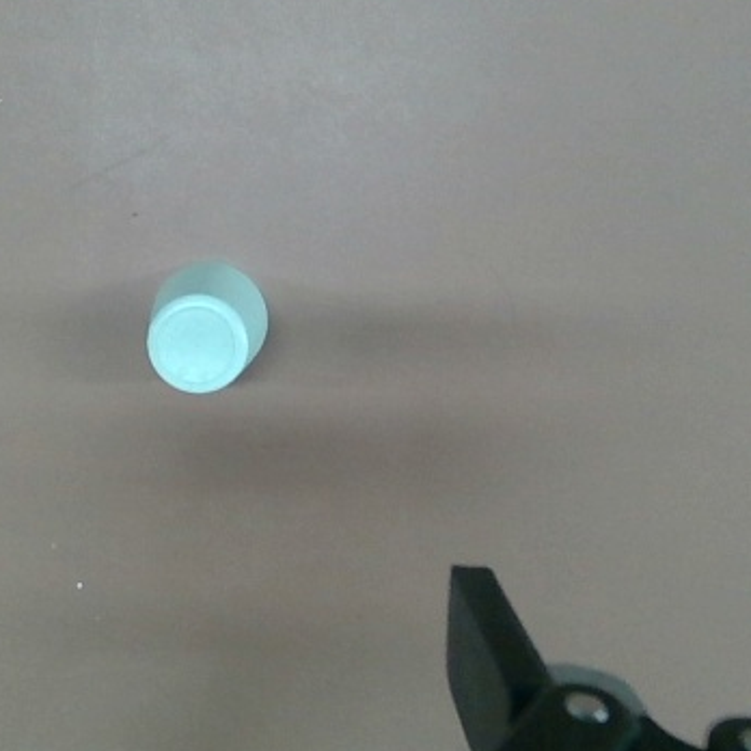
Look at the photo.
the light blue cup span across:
61 mm.
